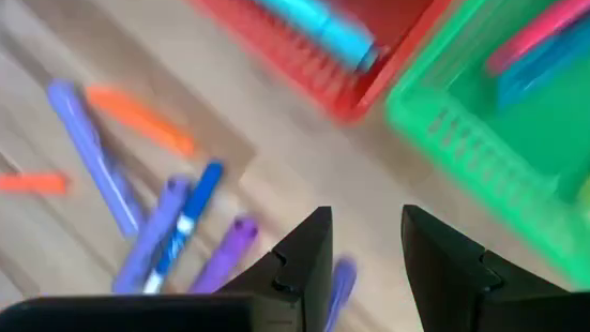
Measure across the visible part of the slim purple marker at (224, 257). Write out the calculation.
Real size ≈ 1.8 cm
Edge pixels: (214, 250), (235, 265)
Size in the image = sqrt((235 - 214)^2 + (265 - 250)^2) = 26 px
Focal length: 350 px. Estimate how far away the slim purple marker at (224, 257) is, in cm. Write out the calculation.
Distance = focal length * real size / size in the image = 350 * 1.8 / 26 = 24.2 cm
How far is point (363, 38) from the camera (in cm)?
16.7
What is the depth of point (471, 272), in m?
0.064
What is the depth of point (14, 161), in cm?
29.9
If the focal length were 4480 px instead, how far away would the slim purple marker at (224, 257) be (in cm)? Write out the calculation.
Distance = focal length * real size / size in the image = 4480 * 1.8 / 26 = 310.2 cm
